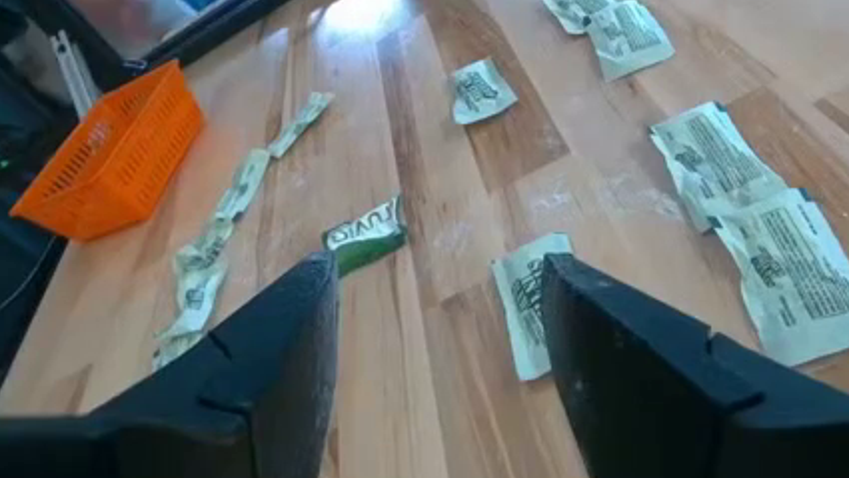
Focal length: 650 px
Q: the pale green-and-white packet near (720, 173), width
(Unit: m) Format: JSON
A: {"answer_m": 0.031}
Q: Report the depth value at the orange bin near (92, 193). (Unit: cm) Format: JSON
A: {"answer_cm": 47.5}
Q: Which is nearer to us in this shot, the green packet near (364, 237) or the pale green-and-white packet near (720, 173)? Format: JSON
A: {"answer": "pale green-and-white packet"}
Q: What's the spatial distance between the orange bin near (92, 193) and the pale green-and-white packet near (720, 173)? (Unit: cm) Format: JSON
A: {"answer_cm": 41.2}
